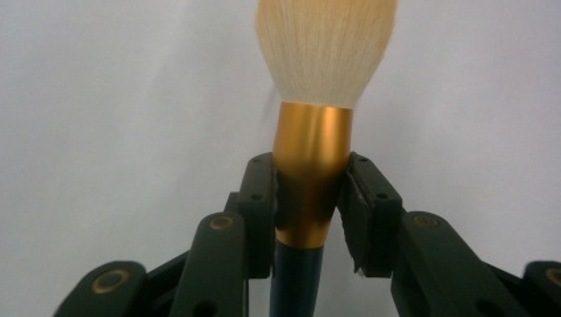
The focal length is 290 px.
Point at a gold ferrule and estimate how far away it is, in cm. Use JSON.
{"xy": [312, 140], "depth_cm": 8.3}
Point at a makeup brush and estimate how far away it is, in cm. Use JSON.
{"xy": [324, 36], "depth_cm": 8.1}
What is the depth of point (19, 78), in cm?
12.4
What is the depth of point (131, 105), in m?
0.129
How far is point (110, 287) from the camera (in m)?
0.055
